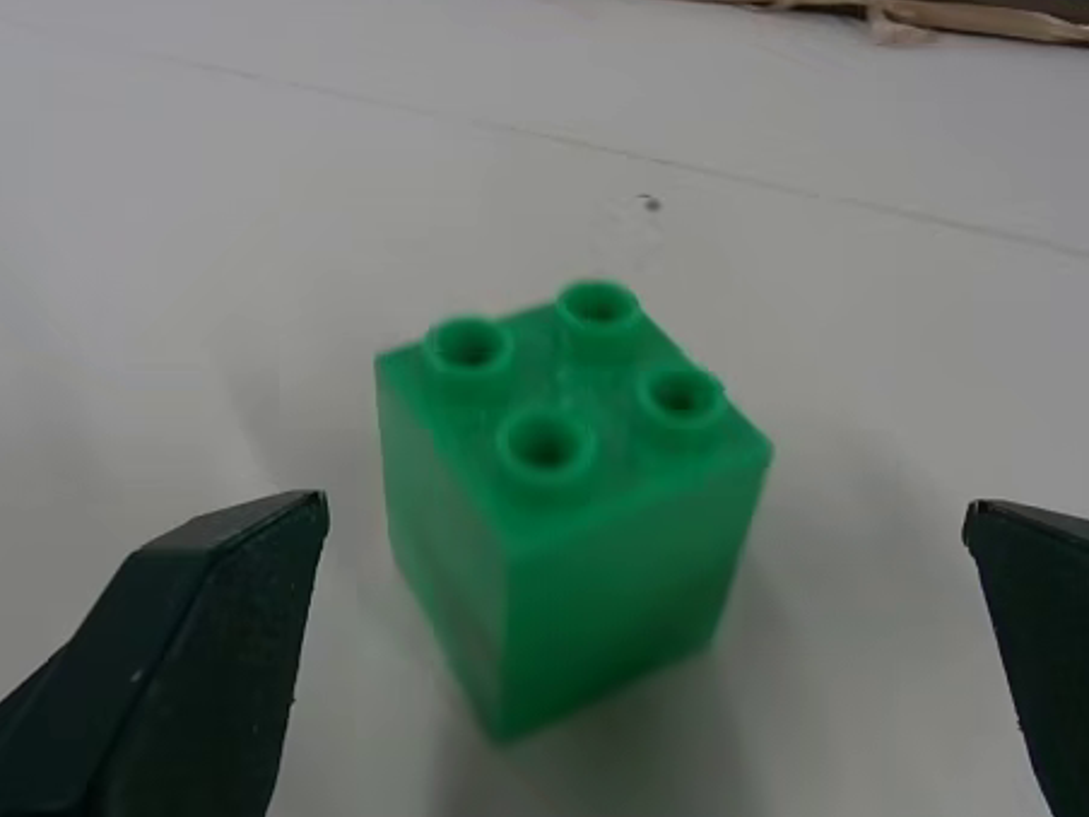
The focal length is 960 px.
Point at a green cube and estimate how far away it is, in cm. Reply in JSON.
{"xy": [569, 504], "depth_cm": 9.3}
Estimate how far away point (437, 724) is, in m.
0.113
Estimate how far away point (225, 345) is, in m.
0.155
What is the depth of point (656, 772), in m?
0.111
